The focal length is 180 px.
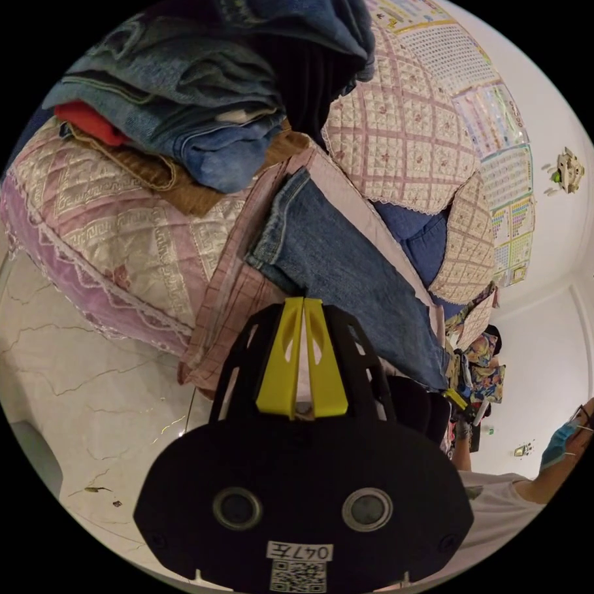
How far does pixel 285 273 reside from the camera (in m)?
0.322

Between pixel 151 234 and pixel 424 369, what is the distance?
1199 mm

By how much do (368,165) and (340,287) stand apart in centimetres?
75.9

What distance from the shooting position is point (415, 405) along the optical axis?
16.36 inches

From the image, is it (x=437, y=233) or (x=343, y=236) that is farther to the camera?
(x=437, y=233)

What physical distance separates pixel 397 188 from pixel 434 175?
305 millimetres

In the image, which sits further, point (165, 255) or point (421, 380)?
point (421, 380)

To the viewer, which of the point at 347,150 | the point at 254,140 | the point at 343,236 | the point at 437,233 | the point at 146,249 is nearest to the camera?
the point at 146,249

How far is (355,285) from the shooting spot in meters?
0.498

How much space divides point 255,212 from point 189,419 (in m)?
1.091

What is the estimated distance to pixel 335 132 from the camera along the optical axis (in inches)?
25.14

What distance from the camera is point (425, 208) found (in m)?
0.919

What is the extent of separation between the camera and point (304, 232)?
40.4cm

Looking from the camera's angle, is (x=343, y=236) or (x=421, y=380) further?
(x=421, y=380)

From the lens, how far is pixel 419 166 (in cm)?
72.9

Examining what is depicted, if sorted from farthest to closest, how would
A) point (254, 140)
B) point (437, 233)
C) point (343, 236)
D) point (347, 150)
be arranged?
point (437, 233), point (347, 150), point (343, 236), point (254, 140)

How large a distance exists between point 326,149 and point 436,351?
1599 mm

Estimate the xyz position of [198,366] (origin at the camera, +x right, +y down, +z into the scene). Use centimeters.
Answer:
(-16.5, 11.4, 26.8)

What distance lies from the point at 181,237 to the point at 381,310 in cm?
58.9

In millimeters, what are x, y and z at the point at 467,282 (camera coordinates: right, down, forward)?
(1754, -151, 1386)

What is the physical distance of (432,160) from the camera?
699mm

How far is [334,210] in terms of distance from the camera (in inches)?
21.56

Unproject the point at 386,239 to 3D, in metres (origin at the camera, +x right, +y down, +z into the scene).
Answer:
(0.496, -0.322, 0.919)
